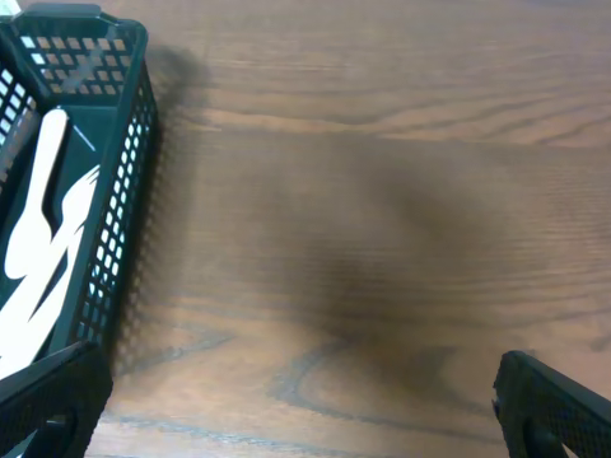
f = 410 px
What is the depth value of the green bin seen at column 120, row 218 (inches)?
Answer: Maybe 11.3 inches.
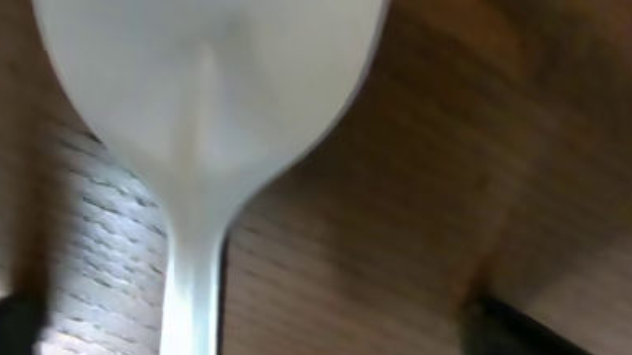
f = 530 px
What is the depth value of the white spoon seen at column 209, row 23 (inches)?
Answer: Maybe 2.6 inches.
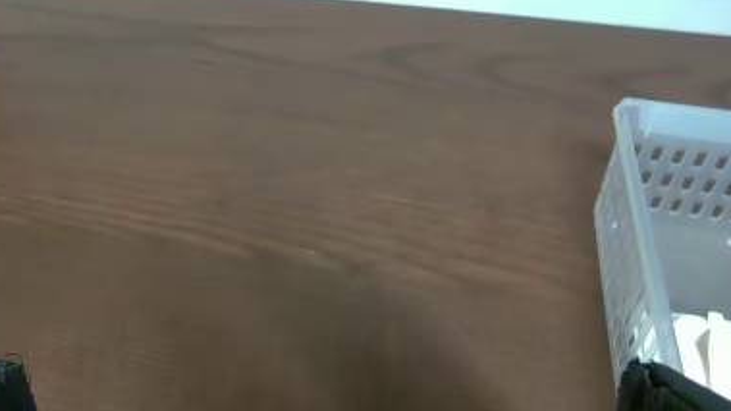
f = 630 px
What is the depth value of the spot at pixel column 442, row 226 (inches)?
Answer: Maybe 17.1 inches.
